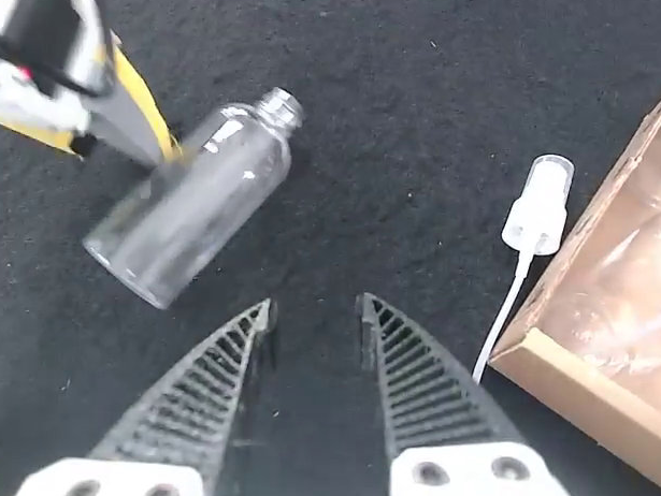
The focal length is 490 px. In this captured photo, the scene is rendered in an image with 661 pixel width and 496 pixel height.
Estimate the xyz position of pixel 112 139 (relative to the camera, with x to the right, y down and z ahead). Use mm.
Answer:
(-84, -42, 186)

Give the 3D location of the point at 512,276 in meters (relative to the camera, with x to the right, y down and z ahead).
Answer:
(0.079, 0.012, 0.213)

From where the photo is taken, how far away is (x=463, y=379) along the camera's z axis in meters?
0.10

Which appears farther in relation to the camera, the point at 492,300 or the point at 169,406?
the point at 492,300

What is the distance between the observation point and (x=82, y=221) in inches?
9.25

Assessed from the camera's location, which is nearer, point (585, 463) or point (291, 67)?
point (585, 463)

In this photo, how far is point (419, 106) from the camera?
24.5cm

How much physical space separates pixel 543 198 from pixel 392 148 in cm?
7.2

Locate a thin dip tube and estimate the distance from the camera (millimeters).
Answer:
[540, 202], 211 millimeters

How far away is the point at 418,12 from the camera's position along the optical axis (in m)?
0.27

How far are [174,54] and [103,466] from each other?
24.2 centimetres

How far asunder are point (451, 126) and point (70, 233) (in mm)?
192

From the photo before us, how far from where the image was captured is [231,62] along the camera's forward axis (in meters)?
0.26

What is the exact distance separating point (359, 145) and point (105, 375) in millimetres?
156

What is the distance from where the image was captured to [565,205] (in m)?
0.23

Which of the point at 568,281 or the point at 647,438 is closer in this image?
the point at 647,438

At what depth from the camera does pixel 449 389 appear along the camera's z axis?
0.10 meters

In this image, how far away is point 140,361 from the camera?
21.1 centimetres
